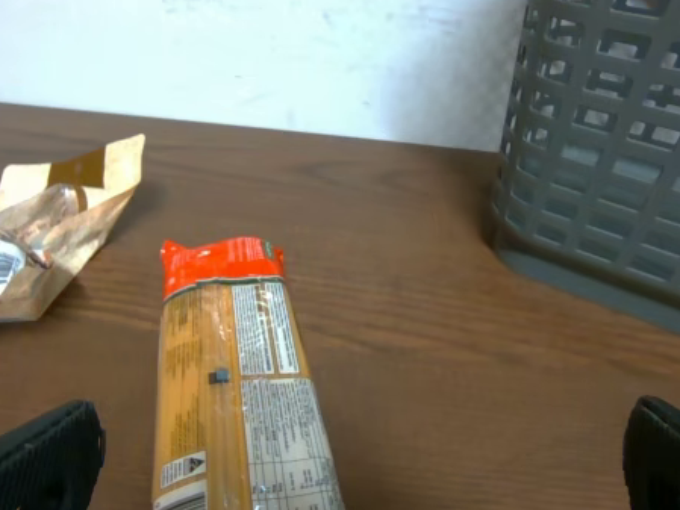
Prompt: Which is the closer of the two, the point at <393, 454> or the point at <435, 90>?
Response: the point at <393, 454>

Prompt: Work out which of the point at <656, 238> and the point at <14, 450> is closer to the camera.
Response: the point at <14, 450>

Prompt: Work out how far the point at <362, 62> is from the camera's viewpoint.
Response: roughly 0.566 m

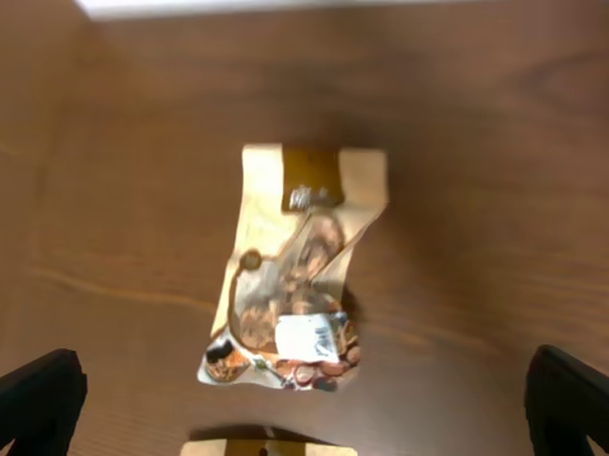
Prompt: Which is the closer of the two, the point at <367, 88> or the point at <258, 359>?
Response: the point at <258, 359>

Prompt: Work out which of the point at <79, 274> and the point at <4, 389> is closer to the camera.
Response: the point at <4, 389>

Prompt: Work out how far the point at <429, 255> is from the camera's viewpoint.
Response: roughly 0.381 m

